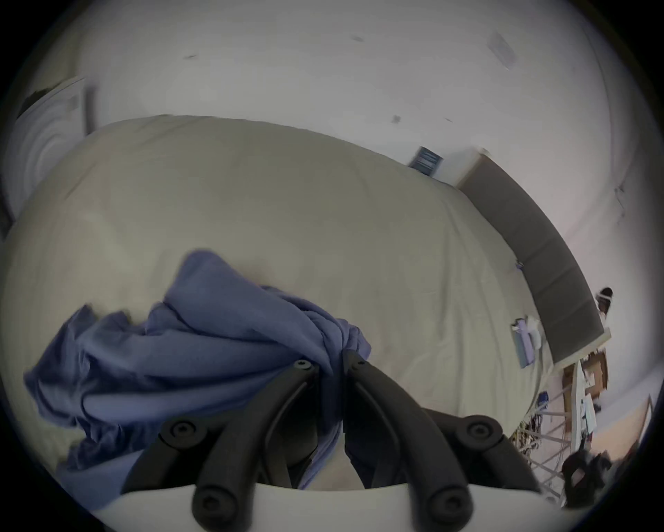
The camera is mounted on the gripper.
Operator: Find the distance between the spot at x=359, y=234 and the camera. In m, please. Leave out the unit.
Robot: 0.364
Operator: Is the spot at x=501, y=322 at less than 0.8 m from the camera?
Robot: Yes
